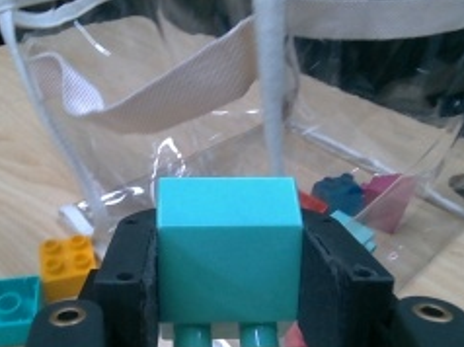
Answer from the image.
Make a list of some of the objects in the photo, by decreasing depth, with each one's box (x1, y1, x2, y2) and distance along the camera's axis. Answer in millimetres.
- dark blue toy block: [312, 174, 365, 216]; 301 mm
- yellow toy block: [39, 236, 96, 302]; 249 mm

